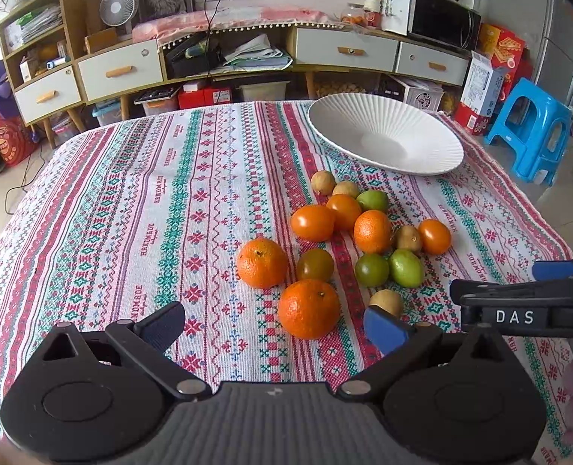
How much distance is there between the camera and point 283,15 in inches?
34.80

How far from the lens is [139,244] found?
0.770 ft

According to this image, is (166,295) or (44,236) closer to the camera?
(166,295)

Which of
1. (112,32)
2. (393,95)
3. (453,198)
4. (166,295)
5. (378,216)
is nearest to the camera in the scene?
(166,295)

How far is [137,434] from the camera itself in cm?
3.8

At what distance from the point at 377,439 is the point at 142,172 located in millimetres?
342

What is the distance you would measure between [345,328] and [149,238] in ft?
0.626

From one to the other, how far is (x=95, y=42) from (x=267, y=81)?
0.785 metres

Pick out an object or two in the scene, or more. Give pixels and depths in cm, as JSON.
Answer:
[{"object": "orange", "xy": [309, 309], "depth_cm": 16.9}]

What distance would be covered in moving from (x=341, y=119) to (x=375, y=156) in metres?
0.078

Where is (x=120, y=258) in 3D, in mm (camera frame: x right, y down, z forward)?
(-152, 23, 224)

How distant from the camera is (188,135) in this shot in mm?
367

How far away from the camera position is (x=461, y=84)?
1.156 meters

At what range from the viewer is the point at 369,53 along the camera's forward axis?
3.347 ft

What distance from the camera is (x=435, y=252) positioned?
23.5 cm

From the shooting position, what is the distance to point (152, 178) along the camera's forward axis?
0.956 ft

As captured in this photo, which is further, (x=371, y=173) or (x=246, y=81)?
(x=246, y=81)

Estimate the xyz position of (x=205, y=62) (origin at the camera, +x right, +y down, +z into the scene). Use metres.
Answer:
(-0.310, -0.675, 0.924)
